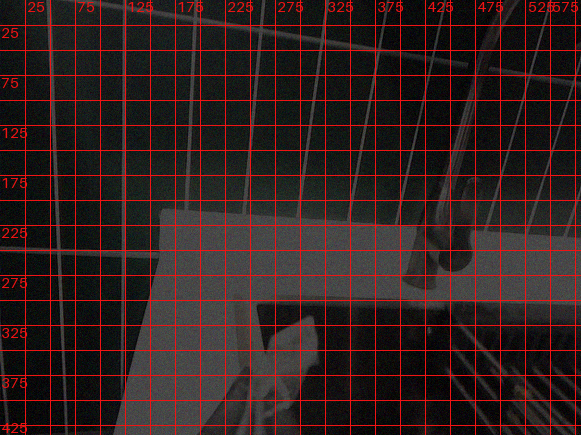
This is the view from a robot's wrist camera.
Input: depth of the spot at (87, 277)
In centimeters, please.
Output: 54.5 centimeters
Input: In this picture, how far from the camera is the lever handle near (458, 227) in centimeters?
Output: 47.0 centimeters
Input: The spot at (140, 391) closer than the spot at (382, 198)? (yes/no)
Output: Yes
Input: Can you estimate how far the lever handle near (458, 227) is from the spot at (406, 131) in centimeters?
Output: 17.0 centimeters
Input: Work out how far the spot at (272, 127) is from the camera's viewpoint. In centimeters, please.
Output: 53.4 centimeters
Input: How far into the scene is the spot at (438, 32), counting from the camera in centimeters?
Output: 53.7 centimeters
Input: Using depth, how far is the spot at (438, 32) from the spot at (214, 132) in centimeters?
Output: 31.8 centimeters
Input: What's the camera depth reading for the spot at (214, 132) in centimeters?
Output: 52.1 centimeters
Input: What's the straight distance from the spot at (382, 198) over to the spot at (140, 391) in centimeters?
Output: 41.0 centimeters
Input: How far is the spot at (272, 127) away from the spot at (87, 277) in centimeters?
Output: 31.3 centimeters
